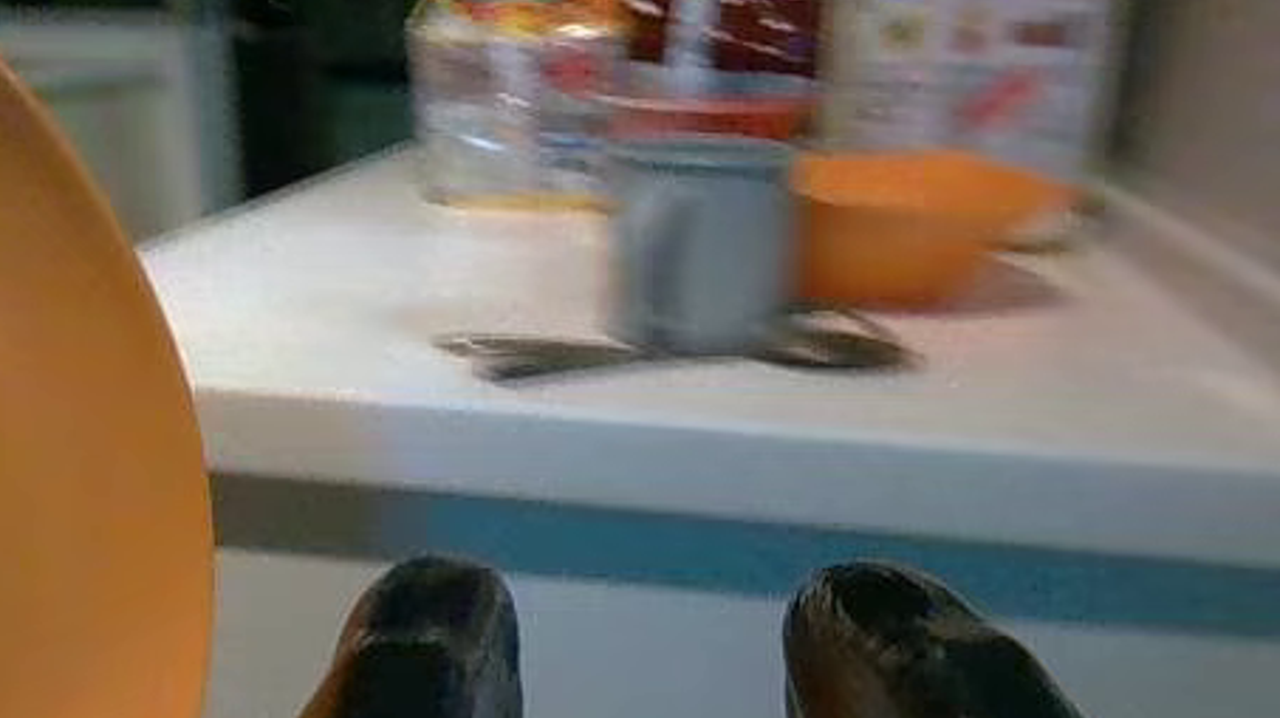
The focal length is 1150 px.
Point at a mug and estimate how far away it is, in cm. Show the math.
Location: (704, 213)
Endpoints: (614, 244), (789, 244)
Apparent span = 789 - 614 = 175 px
Real span ≈ 6.9 cm
Distance = focal length · real span / apparent span = 1150 · 6.9 / 175 = 45.3 cm
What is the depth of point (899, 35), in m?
0.636
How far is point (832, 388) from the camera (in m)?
0.407
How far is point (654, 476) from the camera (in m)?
0.382
